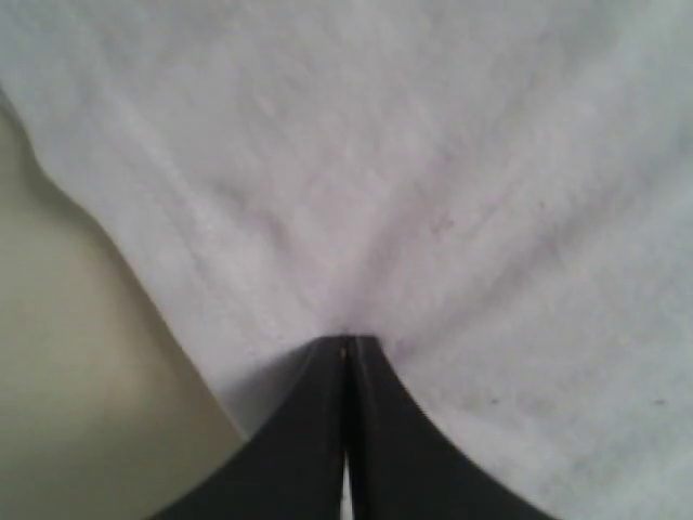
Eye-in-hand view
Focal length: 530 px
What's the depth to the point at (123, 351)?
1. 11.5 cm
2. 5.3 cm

1

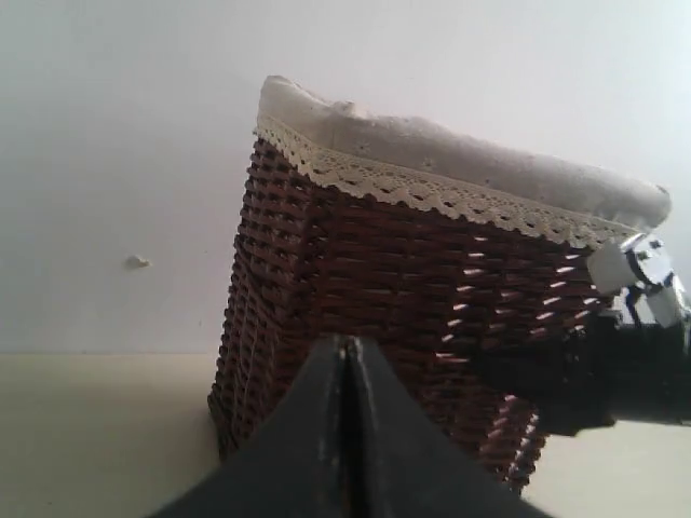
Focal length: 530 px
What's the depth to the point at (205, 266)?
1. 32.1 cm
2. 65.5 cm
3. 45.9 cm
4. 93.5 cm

2

